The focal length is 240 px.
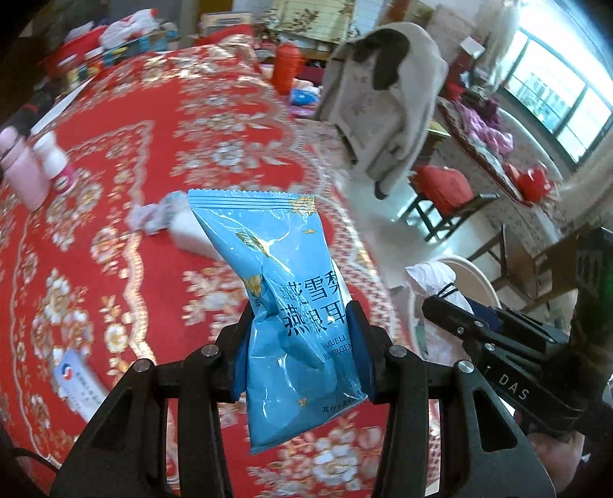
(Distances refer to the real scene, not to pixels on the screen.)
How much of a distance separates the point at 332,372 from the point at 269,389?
0.095 feet

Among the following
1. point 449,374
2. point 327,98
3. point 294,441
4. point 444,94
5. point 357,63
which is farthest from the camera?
point 444,94

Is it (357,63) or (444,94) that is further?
(444,94)

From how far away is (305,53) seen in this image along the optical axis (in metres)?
1.94

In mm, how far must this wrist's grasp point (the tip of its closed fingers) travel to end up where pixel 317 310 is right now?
32

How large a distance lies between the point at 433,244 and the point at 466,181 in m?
0.47

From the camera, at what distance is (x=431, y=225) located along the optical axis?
129.0 centimetres

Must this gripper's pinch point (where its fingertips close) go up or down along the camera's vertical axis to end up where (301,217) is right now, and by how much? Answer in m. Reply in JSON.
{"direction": "up", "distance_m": 0.052}

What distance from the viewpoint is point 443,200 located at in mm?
1098

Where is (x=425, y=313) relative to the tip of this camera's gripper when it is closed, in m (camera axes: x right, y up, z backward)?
(0.086, -0.009, -0.016)

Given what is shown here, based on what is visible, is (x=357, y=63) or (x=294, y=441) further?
(x=357, y=63)

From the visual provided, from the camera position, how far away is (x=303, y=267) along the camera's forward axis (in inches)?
4.24

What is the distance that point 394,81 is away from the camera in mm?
500

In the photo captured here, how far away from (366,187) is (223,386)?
1544mm

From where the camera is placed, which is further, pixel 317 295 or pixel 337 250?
pixel 337 250

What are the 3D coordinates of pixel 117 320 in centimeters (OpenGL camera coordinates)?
(-19.0, -7.1, -17.9)

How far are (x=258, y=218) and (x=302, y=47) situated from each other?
2961 mm

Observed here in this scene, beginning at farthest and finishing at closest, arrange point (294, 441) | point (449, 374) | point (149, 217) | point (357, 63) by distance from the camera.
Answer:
point (357, 63) > point (149, 217) > point (294, 441) > point (449, 374)

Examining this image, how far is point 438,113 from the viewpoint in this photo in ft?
6.16

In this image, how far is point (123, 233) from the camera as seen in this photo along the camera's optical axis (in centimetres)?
22.5

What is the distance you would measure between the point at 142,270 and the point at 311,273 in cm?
20.5

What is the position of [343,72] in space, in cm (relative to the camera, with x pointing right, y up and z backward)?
(16.4, 73.8, -76.4)

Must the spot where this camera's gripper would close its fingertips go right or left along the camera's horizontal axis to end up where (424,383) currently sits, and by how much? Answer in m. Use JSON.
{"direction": "right", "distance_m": 0.037}

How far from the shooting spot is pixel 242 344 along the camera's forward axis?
3.17 inches

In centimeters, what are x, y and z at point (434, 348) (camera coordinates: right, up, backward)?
(9.6, -7.2, -14.4)

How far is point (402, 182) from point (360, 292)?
160.9cm

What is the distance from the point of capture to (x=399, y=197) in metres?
1.50
